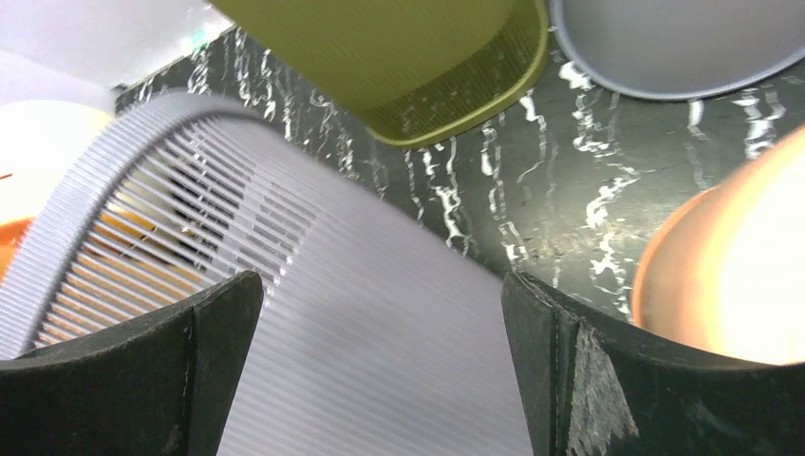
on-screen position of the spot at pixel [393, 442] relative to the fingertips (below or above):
below
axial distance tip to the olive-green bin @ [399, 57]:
26cm
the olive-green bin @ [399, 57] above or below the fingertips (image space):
above
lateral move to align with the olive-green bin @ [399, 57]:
1cm to the right
